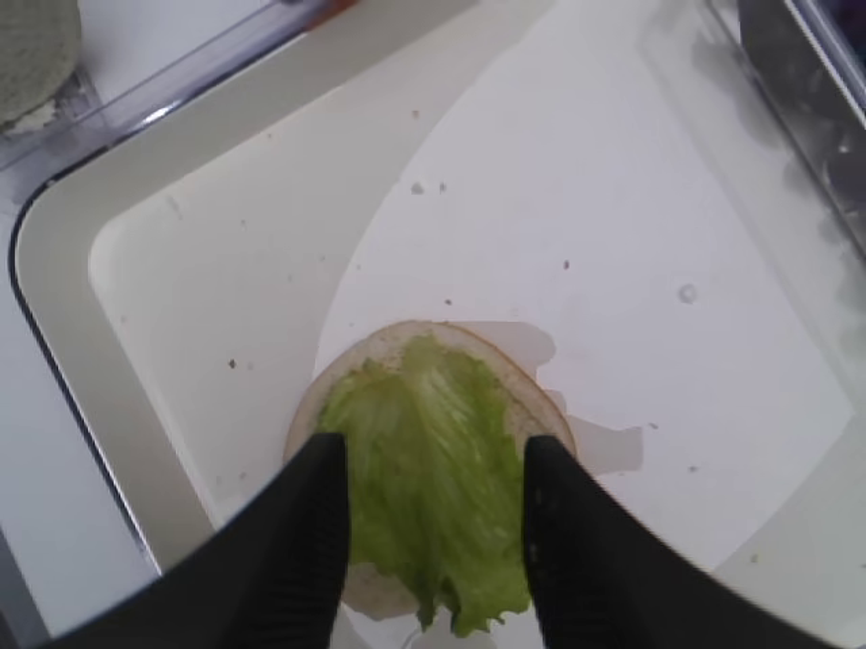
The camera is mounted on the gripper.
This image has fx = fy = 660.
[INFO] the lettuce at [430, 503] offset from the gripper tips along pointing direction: 4.5 centimeters.
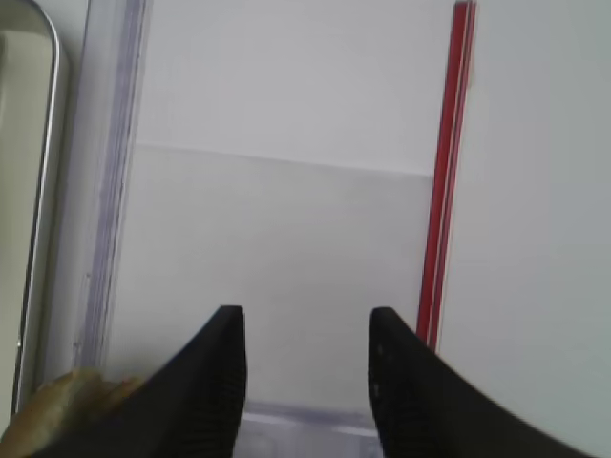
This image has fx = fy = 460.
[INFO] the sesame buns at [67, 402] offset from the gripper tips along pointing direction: 2.3 centimeters.
